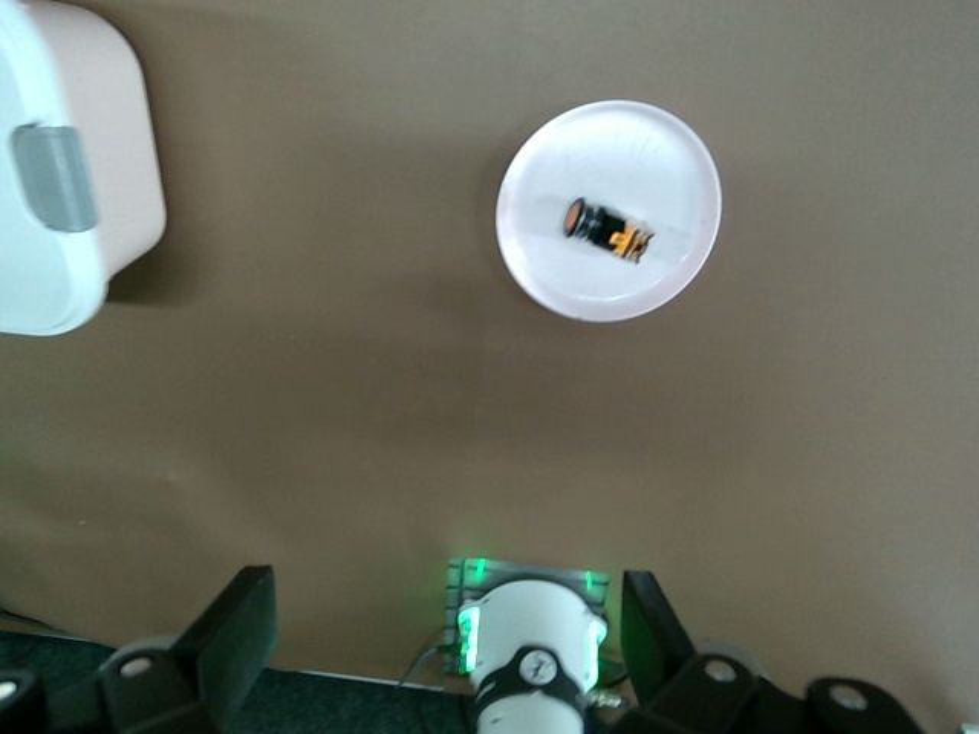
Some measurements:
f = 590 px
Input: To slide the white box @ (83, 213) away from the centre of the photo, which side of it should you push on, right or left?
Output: right
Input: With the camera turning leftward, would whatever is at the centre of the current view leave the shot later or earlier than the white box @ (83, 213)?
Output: earlier
